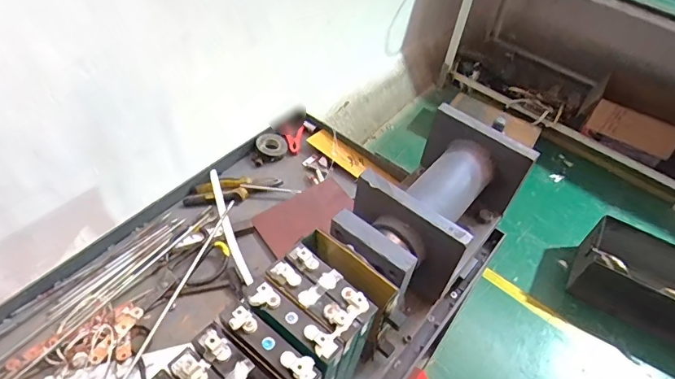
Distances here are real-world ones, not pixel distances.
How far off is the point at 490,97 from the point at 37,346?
7.274 feet

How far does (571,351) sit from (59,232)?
5.751 feet

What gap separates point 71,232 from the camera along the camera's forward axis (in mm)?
1333

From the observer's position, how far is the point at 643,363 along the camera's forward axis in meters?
1.64

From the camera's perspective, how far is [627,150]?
2.35m

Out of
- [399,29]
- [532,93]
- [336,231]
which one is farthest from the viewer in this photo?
[532,93]

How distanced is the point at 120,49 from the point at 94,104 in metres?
0.16

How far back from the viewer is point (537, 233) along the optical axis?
6.364ft

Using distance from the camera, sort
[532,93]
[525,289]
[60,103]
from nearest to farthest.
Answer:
1. [60,103]
2. [525,289]
3. [532,93]

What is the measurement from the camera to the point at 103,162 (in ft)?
4.25

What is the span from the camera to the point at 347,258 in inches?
24.19

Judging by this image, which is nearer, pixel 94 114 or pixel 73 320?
pixel 73 320

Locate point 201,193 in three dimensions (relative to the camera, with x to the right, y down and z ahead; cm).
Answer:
(-30.2, 1.0, 100.2)

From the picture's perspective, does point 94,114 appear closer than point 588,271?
Yes

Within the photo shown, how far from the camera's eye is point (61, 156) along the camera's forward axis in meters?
1.18

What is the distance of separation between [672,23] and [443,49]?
3.033 feet

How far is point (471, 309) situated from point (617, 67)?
1.67 metres

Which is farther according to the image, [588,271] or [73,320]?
[588,271]

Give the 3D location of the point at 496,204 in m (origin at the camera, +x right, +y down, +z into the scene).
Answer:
(0.317, 0.030, 0.902)

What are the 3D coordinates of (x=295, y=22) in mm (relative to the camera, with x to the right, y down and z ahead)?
(-188, -744, 2007)

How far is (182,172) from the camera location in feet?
5.26

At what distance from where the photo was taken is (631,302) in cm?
163.8

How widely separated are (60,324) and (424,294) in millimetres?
632
